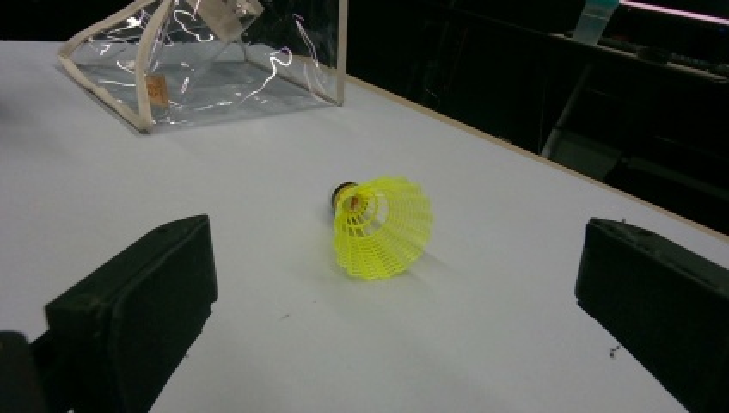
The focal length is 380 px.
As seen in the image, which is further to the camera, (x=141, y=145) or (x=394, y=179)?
(x=141, y=145)

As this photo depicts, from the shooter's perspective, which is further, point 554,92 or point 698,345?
point 554,92

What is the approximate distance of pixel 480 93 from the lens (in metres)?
1.86

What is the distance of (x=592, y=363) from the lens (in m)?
0.21

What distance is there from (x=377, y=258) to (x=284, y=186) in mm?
105

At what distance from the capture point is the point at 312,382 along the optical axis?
0.545 feet

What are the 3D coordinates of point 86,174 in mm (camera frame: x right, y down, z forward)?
(-196, -22, 262)

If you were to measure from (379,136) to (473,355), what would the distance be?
0.28 metres

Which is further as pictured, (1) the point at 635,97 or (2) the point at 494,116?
(2) the point at 494,116

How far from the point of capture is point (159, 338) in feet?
0.21

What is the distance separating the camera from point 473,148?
45.0 cm

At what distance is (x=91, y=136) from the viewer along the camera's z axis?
30.6cm

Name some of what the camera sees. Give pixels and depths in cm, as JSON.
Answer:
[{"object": "shuttlecock", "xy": [382, 228], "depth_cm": 25.4}]

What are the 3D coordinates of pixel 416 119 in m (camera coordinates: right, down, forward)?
(0.071, -0.115, 0.500)

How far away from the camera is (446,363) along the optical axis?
7.40 inches

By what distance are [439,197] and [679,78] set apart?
0.98 m

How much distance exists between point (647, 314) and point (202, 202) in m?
0.25

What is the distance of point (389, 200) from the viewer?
241 mm
